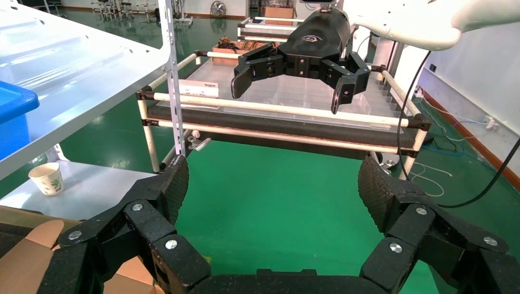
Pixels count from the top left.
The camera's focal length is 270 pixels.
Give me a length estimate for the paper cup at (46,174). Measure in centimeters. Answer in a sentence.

The actual length of the paper cup at (46,174) is close to 9.6 cm.

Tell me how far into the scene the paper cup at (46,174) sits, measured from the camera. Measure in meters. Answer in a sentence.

Relative to the camera, the paper cup at (46,174) sits at a depth of 0.765 m.

